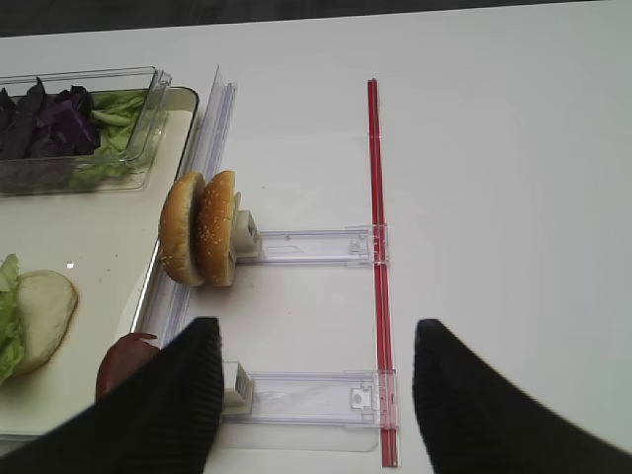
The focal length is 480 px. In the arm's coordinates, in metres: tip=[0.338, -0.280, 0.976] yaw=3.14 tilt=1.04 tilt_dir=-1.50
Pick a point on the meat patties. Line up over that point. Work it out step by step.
Meat patties: at (123, 360)
Where the gripper would land: below the picture
Error right in the picture: about -0.141 m
Error up in the picture: about 0.069 m
Picture right, in the arm's axes = (cos(yaw), sin(yaw)) = (cos(3.14), sin(3.14)) = (-1.000, 0.002)
Picture up, in the arm's axes = (-sin(yaw), cos(yaw)) = (-0.002, -1.000)
Move = error right * picture right + error up * picture up = -0.141 * (-1.000, 0.002) + 0.069 * (-0.002, -1.000) = (0.141, -0.069) m
Goal = tip + move = (0.338, -0.280) + (0.141, -0.069) = (0.479, -0.349) m
Length of the move = sqrt(0.141^2 + (-0.069)^2) = 0.157 m
Lined up already (within 0.02 m)? 0.157 >= 0.02, so no
